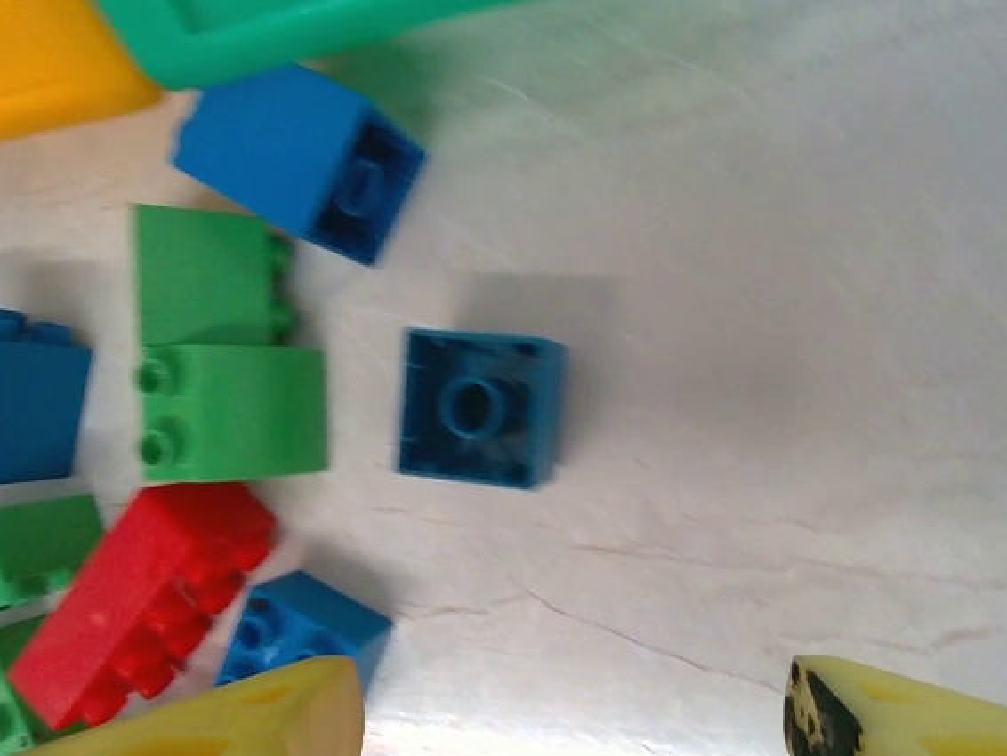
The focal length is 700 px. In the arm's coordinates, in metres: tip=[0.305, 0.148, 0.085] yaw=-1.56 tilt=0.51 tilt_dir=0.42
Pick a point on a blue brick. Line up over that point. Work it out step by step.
Blue brick: at (290, 143)
Going straight down, the gripper lands at: (639, 580)
Error right in the picture ≈ -0.067 m
Error up in the picture ≈ 0.096 m
Picture right, in the arm's axes = (cos(yaw), sin(yaw)) = (cos(-1.56), sin(-1.56)) = (0.011, -1.000)
Picture up, in the arm's axes = (-sin(yaw), cos(yaw)) = (1.000, 0.011)
Move = error right × picture right + error up × picture up = -0.067 × (0.011, -1.000) + 0.096 × (1.000, 0.011) = (0.095, 0.068) m
Goal = tip + move = (0.305, 0.148) + (0.095, 0.068) = (0.400, 0.216) m
Distance to move = √(0.095² + 0.068²) = 0.117 m
Lined up before moving (within 0.02 m)? 0.117 ≥ 0.02, so no
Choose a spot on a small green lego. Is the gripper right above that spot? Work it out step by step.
Small green lego: at (210, 267)
Going straight down, the gripper lands at: (639, 580)
Error right in the picture ≈ -0.096 m
Error up in the picture ≈ 0.074 m
Picture right, in the arm's axes = (cos(yaw), sin(yaw)) = (cos(-1.56), sin(-1.56)) = (0.011, -1.000)
Picture up, in the arm's axes = (-sin(yaw), cos(yaw)) = (1.000, 0.011)
Move = error right × picture right + error up × picture up = -0.096 × (0.011, -1.000) + 0.074 × (1.000, 0.011) = (0.073, 0.097) m
Goal = tip + move = (0.305, 0.148) + (0.073, 0.097) = (0.378, 0.245) m
Distance to move = √(0.073² + 0.097²) = 0.121 m
Lined up (within 0.02 m)? 0.121 ≥ 0.02, so no
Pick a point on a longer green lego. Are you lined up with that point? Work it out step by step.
Longer green lego: at (232, 413)
Going straight down, the gripper lands at: (639, 580)
Error right in the picture ≈ -0.091 m
Error up in the picture ≈ 0.040 m
Picture right, in the arm's axes = (cos(yaw), sin(yaw)) = (cos(-1.56), sin(-1.56)) = (0.011, -1.000)
Picture up, in the arm's axes = (-sin(yaw), cos(yaw)) = (1.000, 0.011)
Move = error right × picture right + error up × picture up = -0.091 × (0.011, -1.000) + 0.040 × (1.000, 0.011) = (0.039, 0.091) m
Goal = tip + move = (0.305, 0.148) + (0.039, 0.091) = (0.344, 0.239) m
Distance to move = √(0.039² + 0.091²) = 0.099 m
Lined up (within 0.02 m)? 0.099 ≥ 0.02, so no
